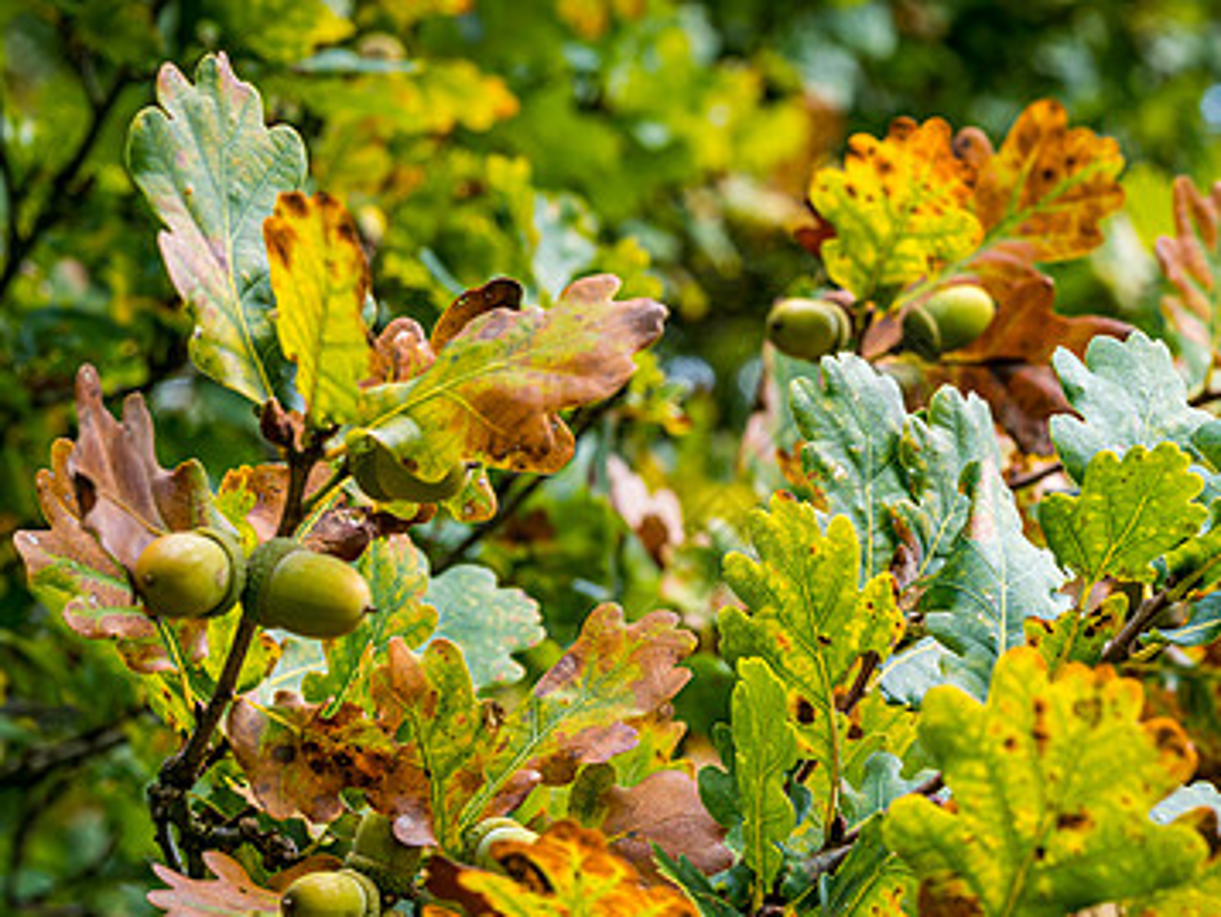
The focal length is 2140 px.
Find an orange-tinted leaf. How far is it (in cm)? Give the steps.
Pixel: (114, 525)
Edge pixels: (87, 364), (128, 665)
Size in the image = √((128 - 87)² + (665 - 364)²) = 304 px
True size ≈ 6.2 cm
Distance = focal length × true size / size in the image = 2140 × 6.2 / 304 = 43.6 cm
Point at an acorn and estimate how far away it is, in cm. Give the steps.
Pixel: (302, 590)
Edge pixels: (247, 569), (367, 610)
Size in the image = √((367 - 247)² + (610 - 569)²) = 127 px
True size ≈ 2.5 cm
Distance = focal length × true size / size in the image = 2140 × 2.5 / 127 = 42.1 cm
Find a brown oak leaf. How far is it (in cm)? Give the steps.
Pixel: (1048, 183)
Edge pixels: (1024, 111), (1075, 254)
Size in the image = √((1075 - 1024)² + (254 - 111)²) = 152 px
True size ≈ 4.1 cm
Distance = focal length × true size / size in the image = 2140 × 4.1 / 152 = 57.7 cm
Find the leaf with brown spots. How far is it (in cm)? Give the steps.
Pixel: (217, 213)
Edge pixels: (200, 63), (247, 398)
Size in the image = √((247 - 200)² + (398 - 63)²) = 338 px
True size ≈ 7.0 cm
Distance = focal length × true size / size in the image = 2140 × 7.0 / 338 = 44.3 cm
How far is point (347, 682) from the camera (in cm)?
47.3
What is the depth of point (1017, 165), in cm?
58.2
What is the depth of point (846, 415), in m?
0.482
